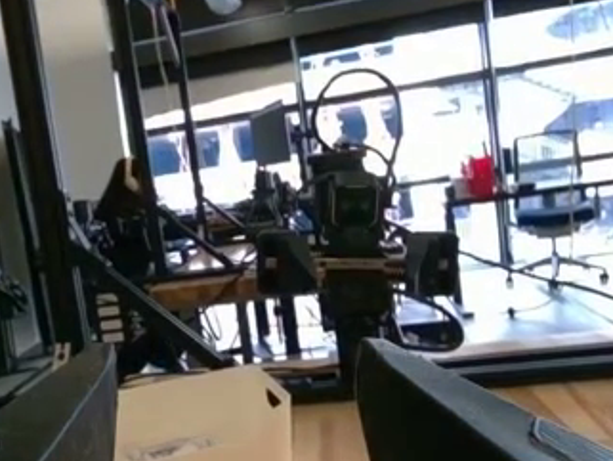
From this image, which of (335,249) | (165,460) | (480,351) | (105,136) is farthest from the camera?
(105,136)

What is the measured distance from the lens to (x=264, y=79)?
5169 mm

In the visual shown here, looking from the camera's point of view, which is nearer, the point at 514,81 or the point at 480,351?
the point at 480,351

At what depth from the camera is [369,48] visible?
17.091 ft

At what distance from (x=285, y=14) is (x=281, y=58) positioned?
0.34 metres

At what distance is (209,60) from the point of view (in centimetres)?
514.6

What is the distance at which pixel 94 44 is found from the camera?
4.40 meters

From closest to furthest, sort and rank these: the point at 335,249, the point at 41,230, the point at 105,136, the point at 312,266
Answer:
the point at 312,266 → the point at 335,249 → the point at 41,230 → the point at 105,136

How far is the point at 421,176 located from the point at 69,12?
116.39 inches

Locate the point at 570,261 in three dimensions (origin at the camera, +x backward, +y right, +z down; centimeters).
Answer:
(-511.5, 194.2, 24.3)

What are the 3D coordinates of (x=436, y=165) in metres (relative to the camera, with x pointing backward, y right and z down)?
(-5.230, 0.988, -0.502)

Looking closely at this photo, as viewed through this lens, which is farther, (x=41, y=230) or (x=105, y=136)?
(x=105, y=136)

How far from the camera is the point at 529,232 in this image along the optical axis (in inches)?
204.31

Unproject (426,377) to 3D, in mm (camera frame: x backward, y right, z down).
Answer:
(-93, 17, 21)

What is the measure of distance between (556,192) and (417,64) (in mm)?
1439

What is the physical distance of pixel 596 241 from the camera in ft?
17.06

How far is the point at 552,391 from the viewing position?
726 mm

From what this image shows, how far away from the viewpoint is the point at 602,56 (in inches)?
204.59

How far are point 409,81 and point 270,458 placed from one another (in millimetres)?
4949

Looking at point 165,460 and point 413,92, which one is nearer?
point 165,460

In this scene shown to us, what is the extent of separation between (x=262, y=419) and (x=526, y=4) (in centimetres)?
525.4

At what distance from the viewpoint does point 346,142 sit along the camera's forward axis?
27.35 inches

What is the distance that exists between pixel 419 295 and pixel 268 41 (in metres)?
4.84
